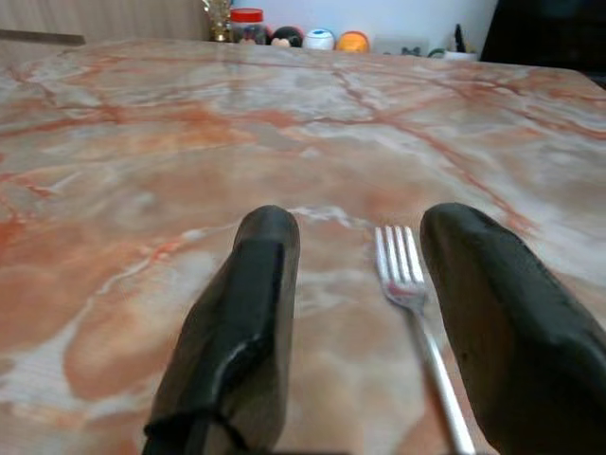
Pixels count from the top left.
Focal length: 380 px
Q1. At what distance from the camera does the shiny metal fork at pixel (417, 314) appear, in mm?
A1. 203 mm.

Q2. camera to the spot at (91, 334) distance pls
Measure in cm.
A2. 18.8 cm.

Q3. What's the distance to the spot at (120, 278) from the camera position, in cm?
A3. 22.1 cm.

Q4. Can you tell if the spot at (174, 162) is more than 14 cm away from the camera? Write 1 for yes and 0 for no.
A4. 1

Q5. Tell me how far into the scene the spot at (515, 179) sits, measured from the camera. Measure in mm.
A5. 325 mm.

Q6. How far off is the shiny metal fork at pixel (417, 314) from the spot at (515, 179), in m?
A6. 0.192 m.

